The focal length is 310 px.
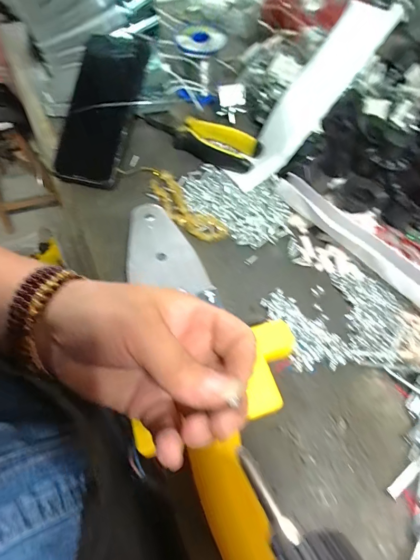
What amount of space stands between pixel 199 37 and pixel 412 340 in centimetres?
41.4

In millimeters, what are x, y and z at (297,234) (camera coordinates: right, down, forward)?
(93, -48, 325)

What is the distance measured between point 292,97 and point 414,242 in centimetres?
20.9

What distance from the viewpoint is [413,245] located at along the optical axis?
31.8cm

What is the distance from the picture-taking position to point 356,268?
31.0 cm

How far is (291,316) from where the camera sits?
282 millimetres

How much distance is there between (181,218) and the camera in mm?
323

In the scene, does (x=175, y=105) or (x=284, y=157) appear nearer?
(x=284, y=157)

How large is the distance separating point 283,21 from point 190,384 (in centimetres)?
38.0

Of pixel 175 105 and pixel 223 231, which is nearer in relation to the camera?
pixel 223 231

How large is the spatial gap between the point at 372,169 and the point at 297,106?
0.400 ft

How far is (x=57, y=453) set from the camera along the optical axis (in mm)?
159

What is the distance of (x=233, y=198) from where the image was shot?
0.336 meters

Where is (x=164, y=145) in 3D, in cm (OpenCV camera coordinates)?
(-5.6, -16.6, 37.9)

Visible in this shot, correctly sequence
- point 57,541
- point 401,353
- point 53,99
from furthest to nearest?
point 53,99
point 401,353
point 57,541

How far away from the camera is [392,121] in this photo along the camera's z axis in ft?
1.261

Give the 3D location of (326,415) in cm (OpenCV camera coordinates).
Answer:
(9.3, 10.8, 24.4)

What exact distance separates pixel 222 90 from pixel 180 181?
134mm

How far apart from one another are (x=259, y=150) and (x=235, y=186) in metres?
0.058

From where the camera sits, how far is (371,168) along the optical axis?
375 mm

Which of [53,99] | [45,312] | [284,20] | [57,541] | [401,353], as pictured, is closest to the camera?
[57,541]

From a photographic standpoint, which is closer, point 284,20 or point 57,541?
point 57,541

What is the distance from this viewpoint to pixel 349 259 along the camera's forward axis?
312mm
